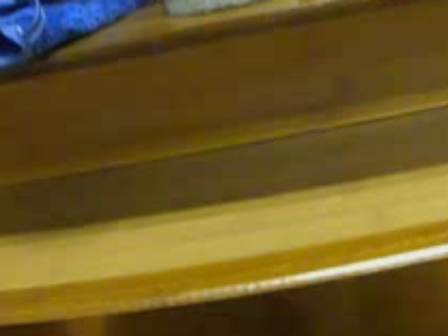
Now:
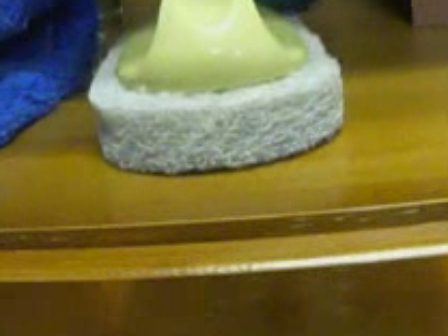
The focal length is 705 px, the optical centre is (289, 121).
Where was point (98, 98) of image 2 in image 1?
out of view
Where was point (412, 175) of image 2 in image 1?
out of view
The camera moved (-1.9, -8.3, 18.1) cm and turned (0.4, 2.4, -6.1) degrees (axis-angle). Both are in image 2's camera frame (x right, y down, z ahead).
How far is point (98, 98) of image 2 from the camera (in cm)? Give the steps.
Match in image 1: out of view, so can't triangulate
Estimated depth ≈ 19.1 cm
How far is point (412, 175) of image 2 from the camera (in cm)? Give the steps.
Match in image 1: out of view, so can't triangulate
Estimated depth ≈ 16.8 cm
